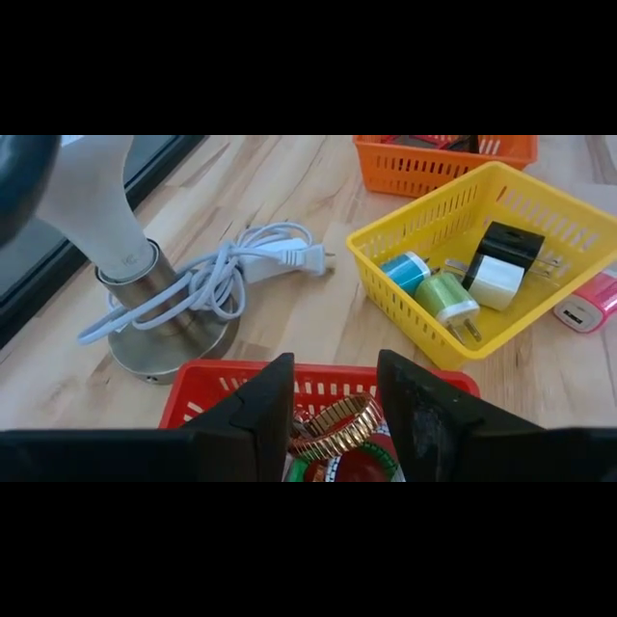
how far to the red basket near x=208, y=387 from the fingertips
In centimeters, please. 9.8 cm
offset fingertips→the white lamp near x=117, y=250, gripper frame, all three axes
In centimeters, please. left: 11.6 cm / up: 2.9 cm / forward: 7.3 cm
